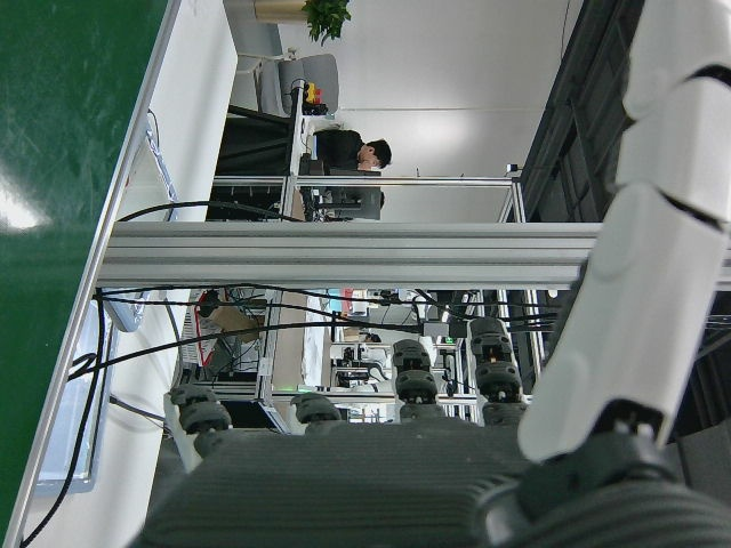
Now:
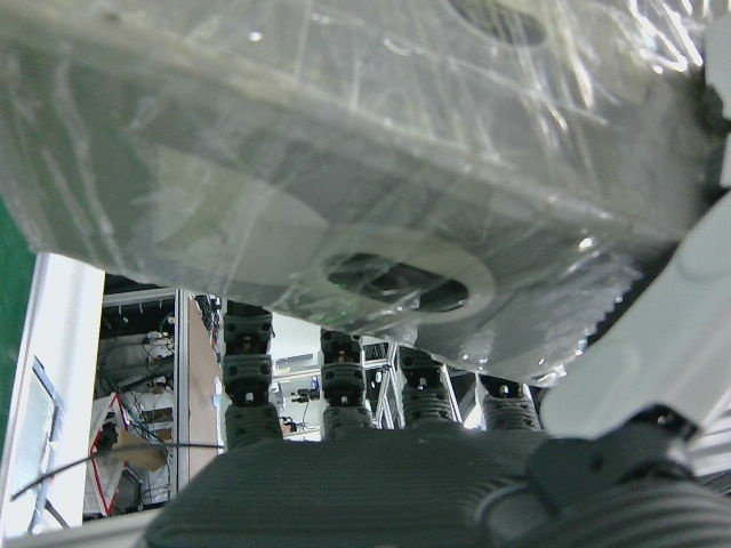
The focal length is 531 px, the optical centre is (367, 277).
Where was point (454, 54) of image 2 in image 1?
out of view
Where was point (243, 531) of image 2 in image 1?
on the gripper
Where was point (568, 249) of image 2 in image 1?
out of view
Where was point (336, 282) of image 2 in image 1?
out of view
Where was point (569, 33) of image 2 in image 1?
out of view
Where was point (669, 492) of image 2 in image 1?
on the gripper
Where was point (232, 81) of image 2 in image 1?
out of view
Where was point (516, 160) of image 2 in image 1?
out of view
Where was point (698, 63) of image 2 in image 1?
out of view
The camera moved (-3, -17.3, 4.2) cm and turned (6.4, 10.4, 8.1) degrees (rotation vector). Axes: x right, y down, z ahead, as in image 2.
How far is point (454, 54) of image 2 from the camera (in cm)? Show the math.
Same point in image 1: out of view, so can't triangulate
Depth ≈ 11.5 cm
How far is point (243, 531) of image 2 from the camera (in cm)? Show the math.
Same point in image 1: it moves with the camera, so can't triangulate
Depth ≈ 9.5 cm
